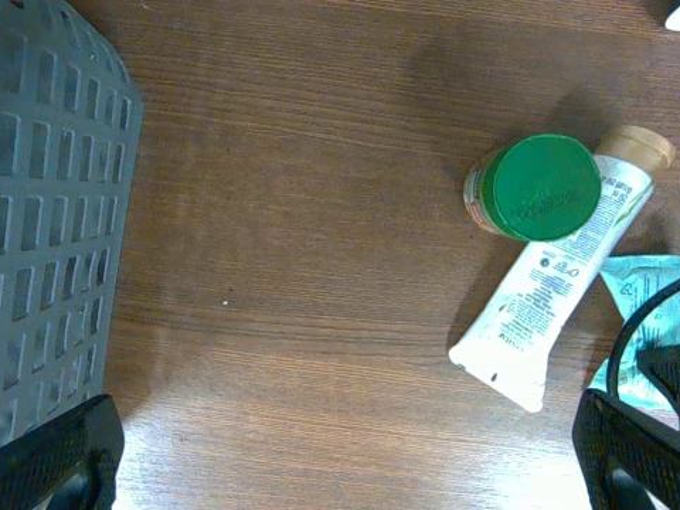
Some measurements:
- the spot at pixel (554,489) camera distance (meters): 0.38
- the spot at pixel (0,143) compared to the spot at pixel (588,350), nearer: spot at pixel (0,143)
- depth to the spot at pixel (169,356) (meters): 0.38
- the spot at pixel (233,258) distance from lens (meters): 0.37
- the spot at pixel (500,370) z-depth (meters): 0.34
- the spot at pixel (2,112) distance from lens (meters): 0.20
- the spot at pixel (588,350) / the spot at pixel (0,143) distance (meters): 0.41
